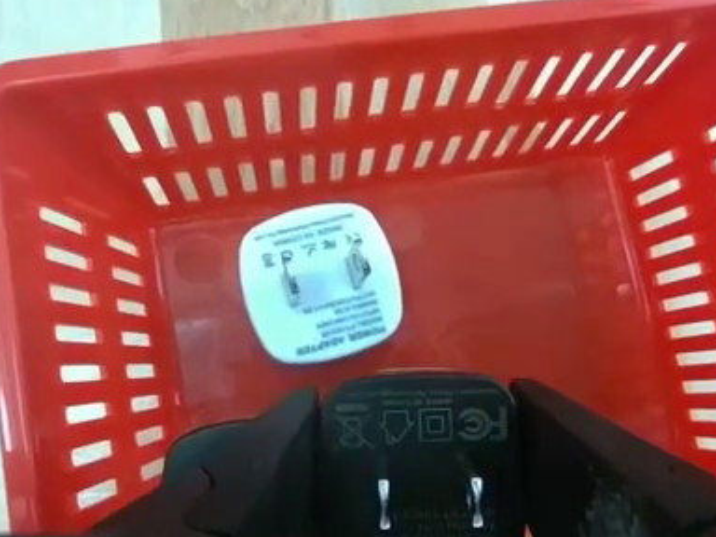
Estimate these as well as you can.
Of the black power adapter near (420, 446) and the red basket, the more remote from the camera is the red basket.
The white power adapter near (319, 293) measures 30 mm across.
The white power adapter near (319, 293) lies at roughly 116 mm from the camera.
